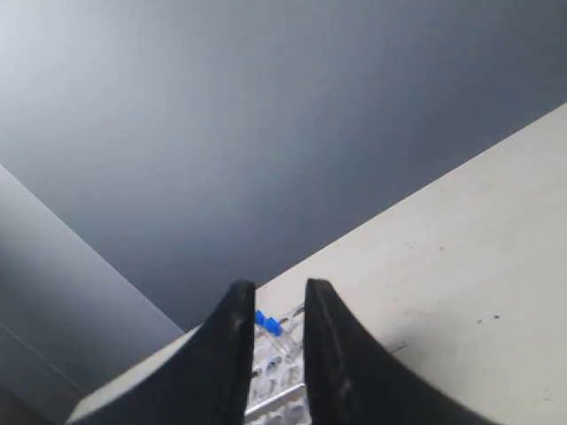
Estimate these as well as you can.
Q1. How far does the distant rack seen at (281, 400) lie from the point of view of this shot (cm)? Leave out the unit.
A1. 36.3

Q2. How far does the blue cap seen at (268, 323) lie from the point of view of this shot (cm)? Leave out the unit.
A2. 42.9

Q3. How far does the spot at pixel (273, 189) lie from the point of view of this shot (cm)? Leave out the unit.
A3. 103.0

Q4. How far does the spot at pixel (518, 154) lie from the point of view of this shot (cm)? Leave out the unit.
A4. 56.8

